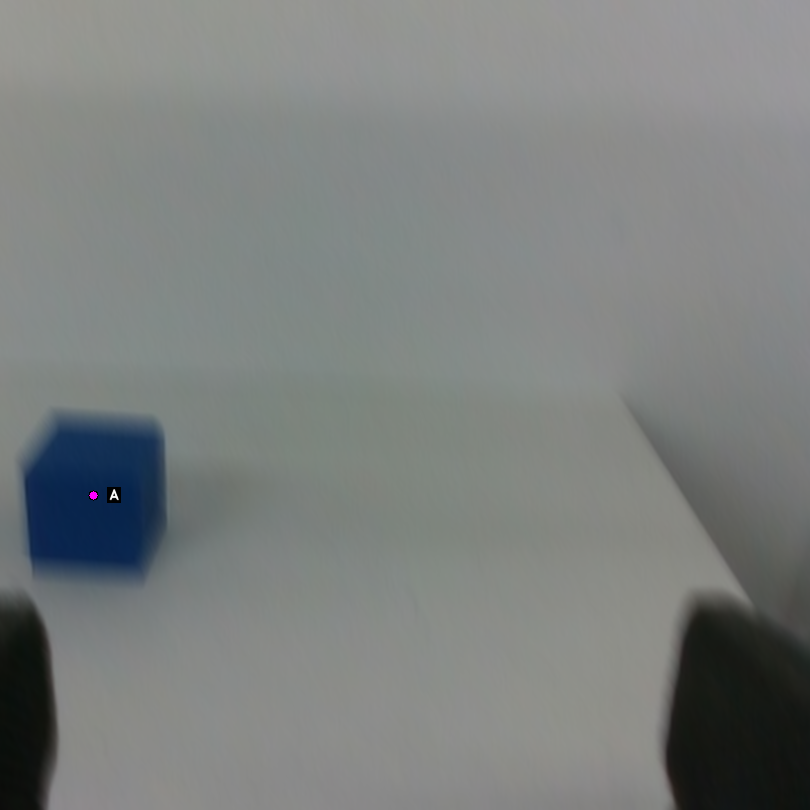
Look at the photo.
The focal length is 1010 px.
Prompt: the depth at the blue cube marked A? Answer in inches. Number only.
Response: 17.1

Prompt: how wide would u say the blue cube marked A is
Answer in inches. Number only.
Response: 2.5

